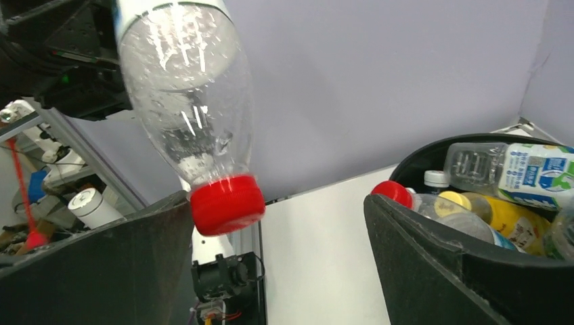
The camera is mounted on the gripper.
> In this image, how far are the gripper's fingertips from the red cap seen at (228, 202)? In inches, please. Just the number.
1.6
